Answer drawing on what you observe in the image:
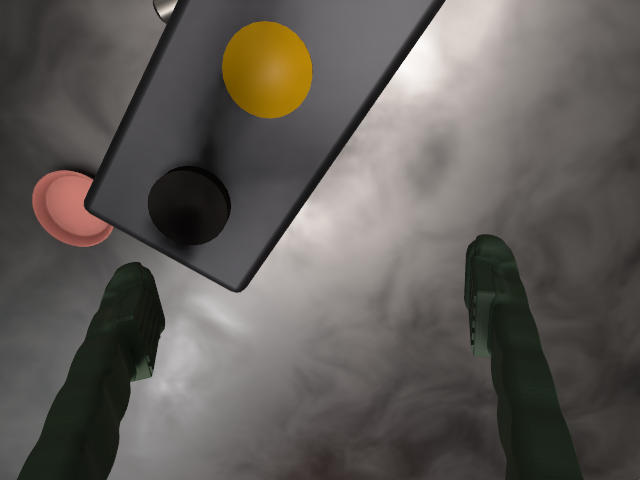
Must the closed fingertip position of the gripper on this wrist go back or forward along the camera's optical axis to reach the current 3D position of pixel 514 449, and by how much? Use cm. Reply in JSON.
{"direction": "back", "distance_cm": 9.2}

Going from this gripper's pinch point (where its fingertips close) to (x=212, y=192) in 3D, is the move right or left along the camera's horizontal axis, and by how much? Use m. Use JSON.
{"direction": "left", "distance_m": 0.043}

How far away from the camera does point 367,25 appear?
169 millimetres

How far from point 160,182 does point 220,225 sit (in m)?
0.032

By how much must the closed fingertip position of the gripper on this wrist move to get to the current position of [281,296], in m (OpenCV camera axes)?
(-0.022, 0.021, 0.114)

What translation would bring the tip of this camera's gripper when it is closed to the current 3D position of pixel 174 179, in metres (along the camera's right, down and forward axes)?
(-0.059, -0.044, 0.008)

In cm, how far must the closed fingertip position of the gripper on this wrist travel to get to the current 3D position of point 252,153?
6.4

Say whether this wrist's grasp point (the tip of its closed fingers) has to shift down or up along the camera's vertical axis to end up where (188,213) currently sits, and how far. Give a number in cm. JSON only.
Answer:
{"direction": "up", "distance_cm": 2.9}

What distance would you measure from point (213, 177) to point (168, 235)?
34 millimetres

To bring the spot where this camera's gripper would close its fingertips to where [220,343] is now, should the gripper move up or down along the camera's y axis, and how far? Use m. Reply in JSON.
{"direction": "down", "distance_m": 0.057}

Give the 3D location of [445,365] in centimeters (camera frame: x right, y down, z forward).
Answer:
(9.4, 9.4, 31.4)

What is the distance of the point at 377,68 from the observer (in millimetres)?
176

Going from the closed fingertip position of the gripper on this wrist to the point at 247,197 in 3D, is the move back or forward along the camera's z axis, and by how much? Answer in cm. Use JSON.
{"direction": "forward", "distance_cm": 2.2}

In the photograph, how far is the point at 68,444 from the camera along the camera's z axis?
93mm

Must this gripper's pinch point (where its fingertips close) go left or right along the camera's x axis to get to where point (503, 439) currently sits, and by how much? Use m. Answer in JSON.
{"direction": "right", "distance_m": 0.049}

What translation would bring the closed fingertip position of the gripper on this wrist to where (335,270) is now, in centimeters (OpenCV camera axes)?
(1.5, 0.3, 10.6)

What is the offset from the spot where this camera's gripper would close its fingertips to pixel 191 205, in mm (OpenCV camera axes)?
(-52, -33, 7)

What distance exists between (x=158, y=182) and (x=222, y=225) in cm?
3.3

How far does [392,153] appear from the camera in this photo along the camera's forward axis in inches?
9.85

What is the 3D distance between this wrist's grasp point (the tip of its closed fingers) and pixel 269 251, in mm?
44
